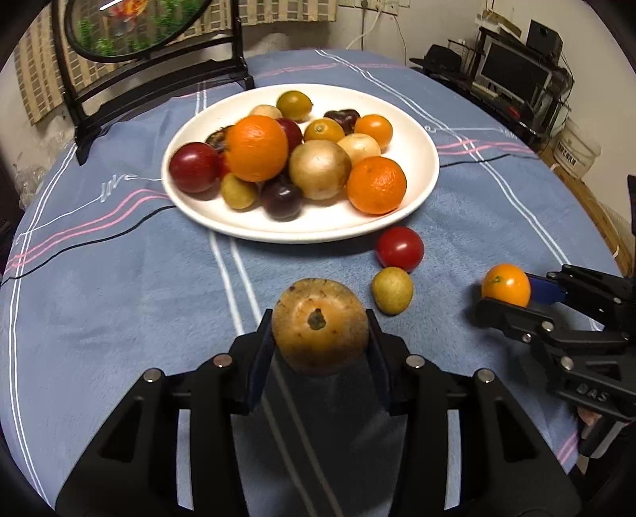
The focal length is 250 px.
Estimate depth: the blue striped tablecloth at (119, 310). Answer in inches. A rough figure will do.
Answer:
approx. 5 in
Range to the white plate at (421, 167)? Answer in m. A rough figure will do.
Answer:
approx. 0.20 m
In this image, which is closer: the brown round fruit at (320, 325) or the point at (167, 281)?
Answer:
the brown round fruit at (320, 325)
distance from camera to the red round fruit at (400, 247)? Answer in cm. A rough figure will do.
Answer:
approx. 15 cm
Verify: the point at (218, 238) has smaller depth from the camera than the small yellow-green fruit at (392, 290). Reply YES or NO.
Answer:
NO
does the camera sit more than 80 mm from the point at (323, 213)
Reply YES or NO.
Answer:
YES
